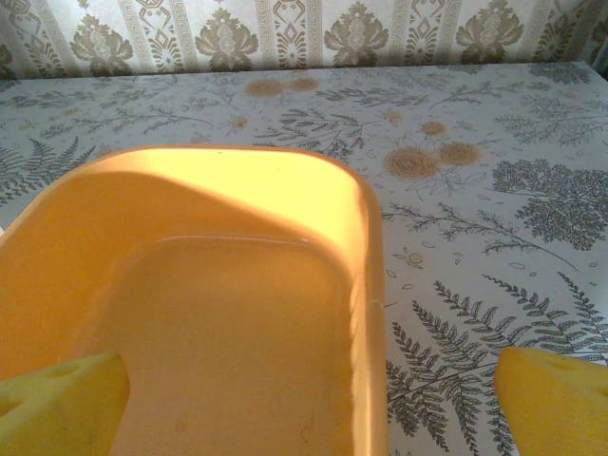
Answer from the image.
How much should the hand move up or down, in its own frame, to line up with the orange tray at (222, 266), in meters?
down: 0.042

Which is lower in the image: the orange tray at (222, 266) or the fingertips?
the fingertips

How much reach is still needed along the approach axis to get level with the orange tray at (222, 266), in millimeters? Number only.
121

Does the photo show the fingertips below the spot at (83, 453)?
no

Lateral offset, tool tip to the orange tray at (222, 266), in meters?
left: 0.050

